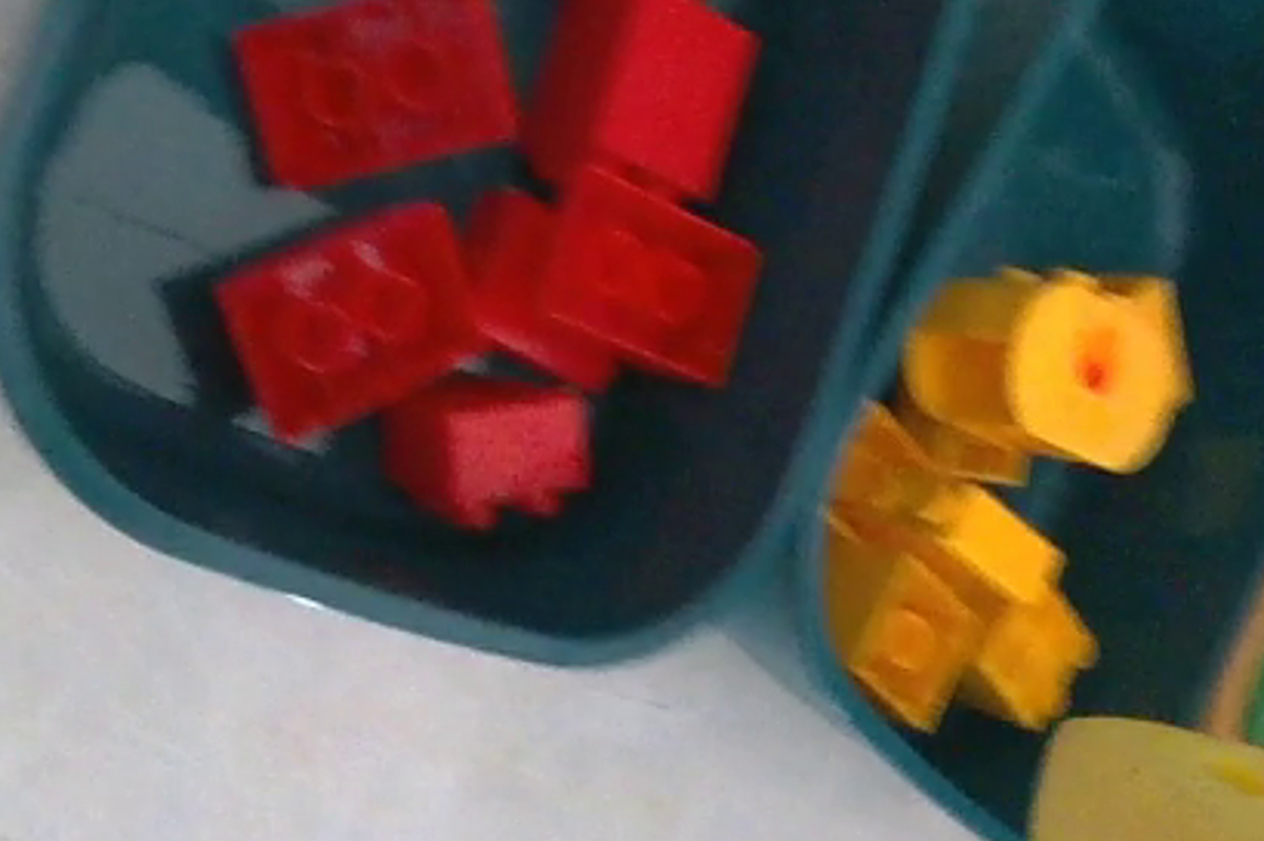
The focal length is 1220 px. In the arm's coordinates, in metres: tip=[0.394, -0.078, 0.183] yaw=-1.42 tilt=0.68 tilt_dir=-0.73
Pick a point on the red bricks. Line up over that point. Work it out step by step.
Red bricks: pixel (516, 251)
Going straight down, the gripper lands at: (26, 489)
Offset right in the picture ≈ 0.095 m
Offset up in the picture ≈ 0.044 m
Picture right, in the arm's axes = (cos(yaw), sin(yaw)) = (cos(-1.42), sin(-1.42)) = (0.150, -0.989)
Picture up, in the arm's axes = (-sin(yaw), cos(yaw)) = (0.989, 0.150)
Move = offset right × picture right + offset up × picture up = 0.095 × (0.150, -0.989) + 0.044 × (0.989, 0.150) = (0.058, -0.087) m
Goal = tip + move = (0.394, -0.078) + (0.058, -0.087) = (0.452, -0.165) m
Length of the move = √(0.058² + (-0.087)²) = 0.105 m
Lined up to begin with (within 0.02 m)? 0.105 ≥ 0.02, so no
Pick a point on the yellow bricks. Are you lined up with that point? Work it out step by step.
Yellow bricks: pixel (997, 546)
Going straight down, the gripper lands at: (26, 489)
Offset right in the picture ≈ 0.211 m
Offset up in the picture ≈ -0.027 m
Picture right, in the arm's axes = (cos(yaw), sin(yaw)) = (cos(-1.42), sin(-1.42)) = (0.150, -0.989)
Picture up, in the arm's axes = (-sin(yaw), cos(yaw)) = (0.989, 0.150)
Move = offset right × picture right + offset up × picture up = 0.211 × (0.150, -0.989) + (-0.027) × (0.989, 0.150) = (0.005, -0.213) m
Goal = tip + move = (0.394, -0.078) + (0.005, -0.213) = (0.399, -0.291) m
Length of the move = √(0.005² + (-0.213)²) = 0.213 m
Lined up (within 0.02 m)? 0.213 ≥ 0.02, so no
